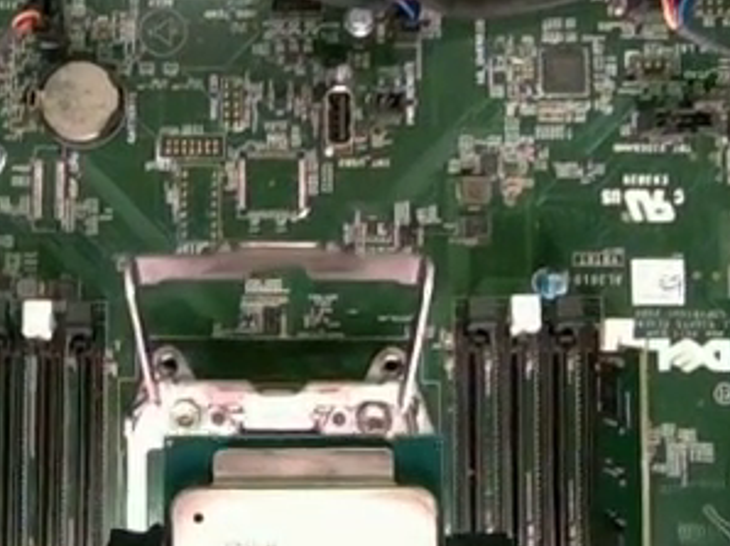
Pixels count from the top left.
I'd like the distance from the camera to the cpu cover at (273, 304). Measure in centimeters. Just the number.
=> 24.4
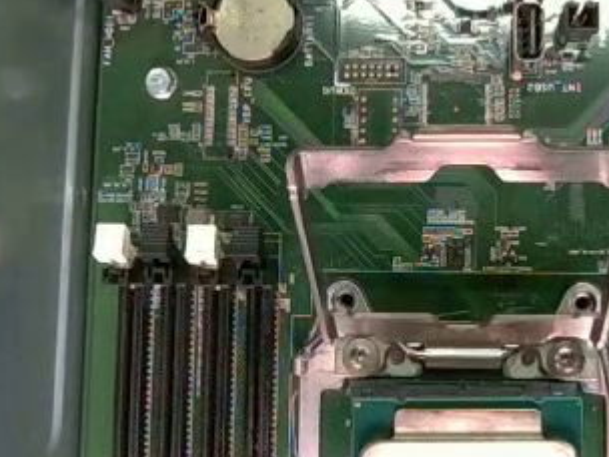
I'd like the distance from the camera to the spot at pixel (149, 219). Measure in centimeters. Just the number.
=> 19.9
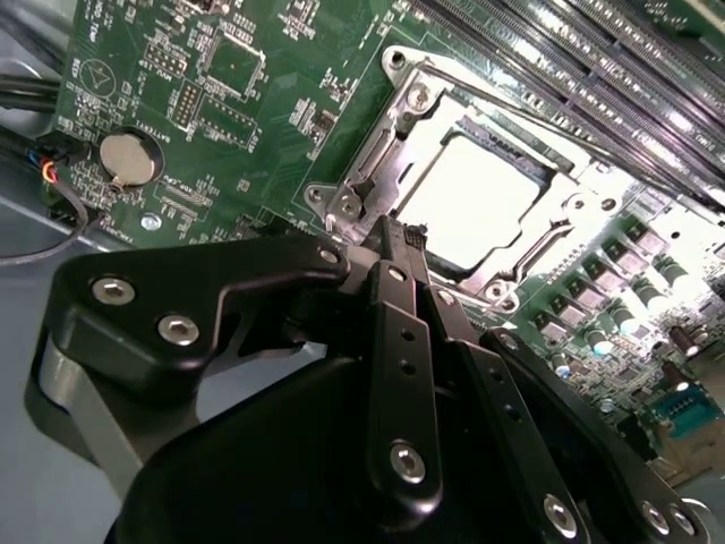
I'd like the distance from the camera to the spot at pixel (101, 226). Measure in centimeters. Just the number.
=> 18.5
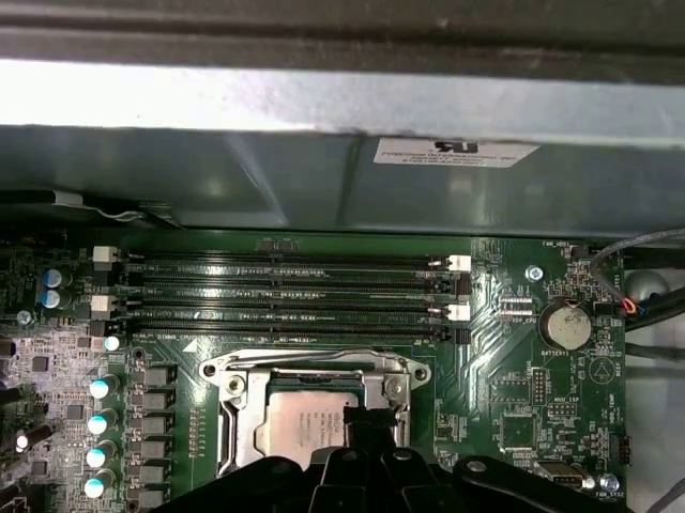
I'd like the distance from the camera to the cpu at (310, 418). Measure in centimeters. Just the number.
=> 18.0
